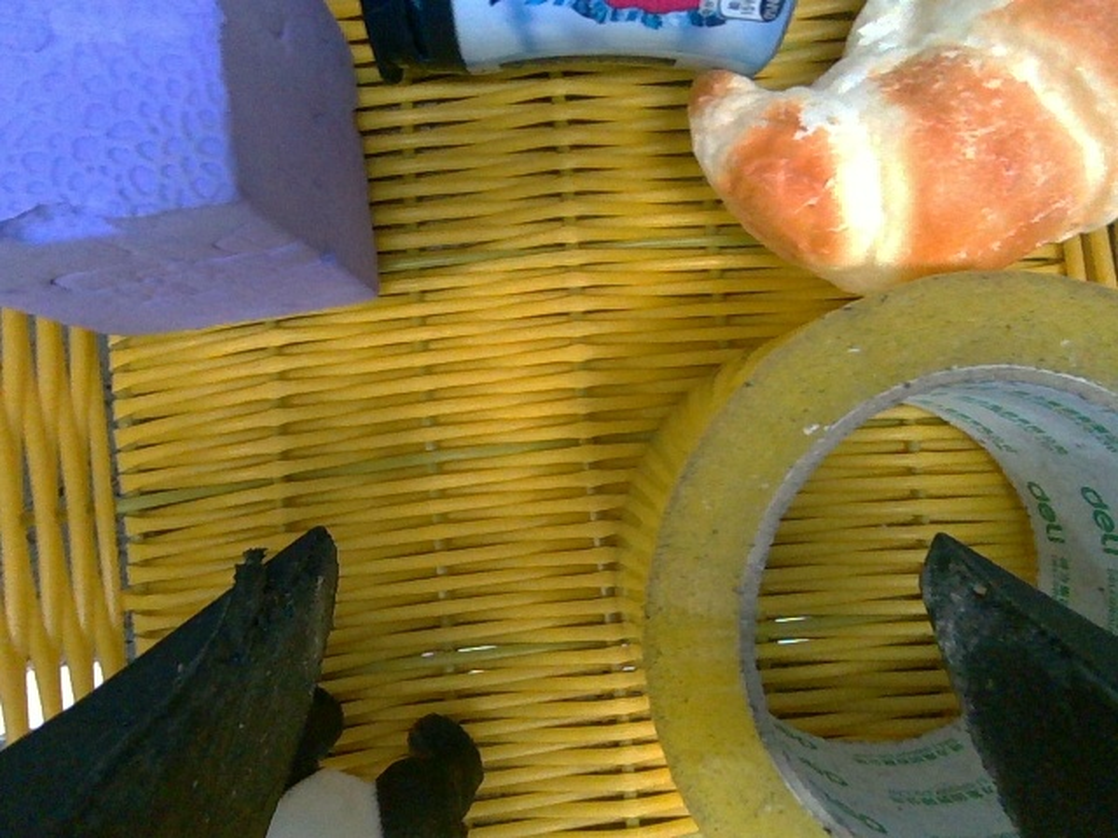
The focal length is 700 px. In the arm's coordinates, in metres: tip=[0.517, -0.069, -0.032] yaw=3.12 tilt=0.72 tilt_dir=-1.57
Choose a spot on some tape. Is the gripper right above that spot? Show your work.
Tape: pixel (1007, 353)
Spot straight below the gripper: (623, 556)
Error right in the image ≈ 0.058 m
Error up in the image ≈ 0.031 m
Image right, in the arm's axes = (cos(yaw), sin(yaw)) = (cos(3.12), sin(3.12)) = (-1.000, 0.022)
Image up, in the arm's axes = (-sin(yaw), cos(yaw)) = (-0.022, -1.000)
Move = error right * image right + error up * image up = 0.058 * (-1.000, 0.022) + 0.031 * (-0.022, -1.000) = (-0.059, -0.030) m
New position = tip + move = (0.517, -0.069) + (-0.059, -0.030) = (0.458, -0.099) m
Length of the move = sqrt((-0.059)^2 + (-0.030)^2) = 0.066 m
Lined up (within 0.02 m)? 0.066 >= 0.02, so no
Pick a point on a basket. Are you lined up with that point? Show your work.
Basket: pixel (463, 419)
Spot straight below the gripper: (623, 556)
Error right in the image ≈ -0.033 m
Error up in the image ≈ 0.030 m
Image right, in the arm's axes = (cos(yaw), sin(yaw)) = (cos(3.12), sin(3.12)) = (-1.000, 0.022)
Image up, in the arm's axes = (-sin(yaw), cos(yaw)) = (-0.022, -1.000)
Move = error right * image right + error up * image up = -0.033 * (-1.000, 0.022) + 0.030 * (-0.022, -1.000) = (0.032, -0.031) m
New position = tip + move = (0.517, -0.069) + (0.032, -0.031) = (0.549, -0.100) m
Length of the move = sqrt(0.032^2 + (-0.031)^2) = 0.045 m
Lined up (within 0.02 m)? 0.045 >= 0.02, so no
